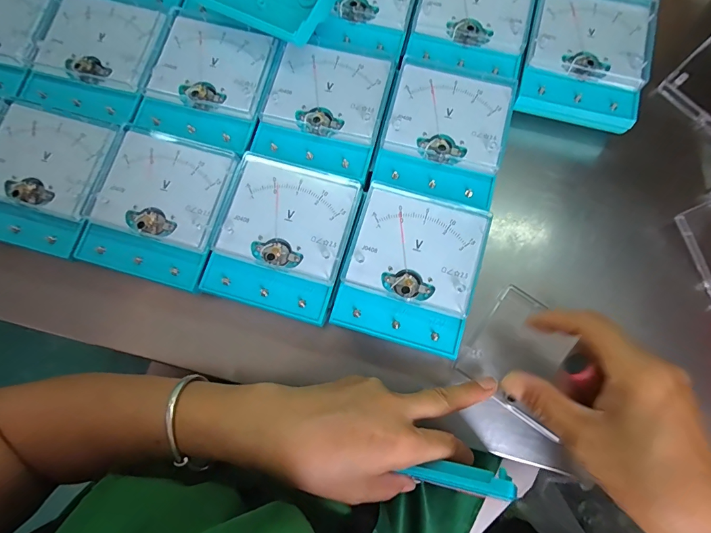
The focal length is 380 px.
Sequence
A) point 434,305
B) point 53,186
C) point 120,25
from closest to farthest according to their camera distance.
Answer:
point 434,305, point 53,186, point 120,25

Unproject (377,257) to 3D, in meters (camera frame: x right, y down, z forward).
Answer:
(0.017, -0.006, 0.288)

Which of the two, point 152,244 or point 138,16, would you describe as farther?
point 138,16

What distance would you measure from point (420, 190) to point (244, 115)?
0.158m

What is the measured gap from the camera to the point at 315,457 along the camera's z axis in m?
0.222

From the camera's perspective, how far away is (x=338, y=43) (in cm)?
33.4

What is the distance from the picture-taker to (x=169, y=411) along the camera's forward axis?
0.238m

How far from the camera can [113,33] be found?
0.342 m

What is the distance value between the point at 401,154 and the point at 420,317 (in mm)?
133

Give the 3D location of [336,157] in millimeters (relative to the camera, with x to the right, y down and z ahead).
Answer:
(-15, -89, 313)

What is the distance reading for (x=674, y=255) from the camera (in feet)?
1.045

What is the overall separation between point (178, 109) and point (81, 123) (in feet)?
0.252

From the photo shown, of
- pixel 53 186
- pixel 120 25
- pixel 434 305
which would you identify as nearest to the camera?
pixel 434 305

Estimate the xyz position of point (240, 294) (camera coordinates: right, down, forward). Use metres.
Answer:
(-0.087, 0.022, 0.292)

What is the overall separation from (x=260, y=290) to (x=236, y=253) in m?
0.035

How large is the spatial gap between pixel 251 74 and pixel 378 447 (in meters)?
0.306

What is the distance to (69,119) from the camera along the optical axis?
0.317 metres

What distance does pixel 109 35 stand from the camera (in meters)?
0.341

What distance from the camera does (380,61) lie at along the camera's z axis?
1.071ft

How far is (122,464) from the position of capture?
9.50 inches

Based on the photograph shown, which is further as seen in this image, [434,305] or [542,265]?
[542,265]

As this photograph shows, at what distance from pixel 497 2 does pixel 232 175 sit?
275 mm
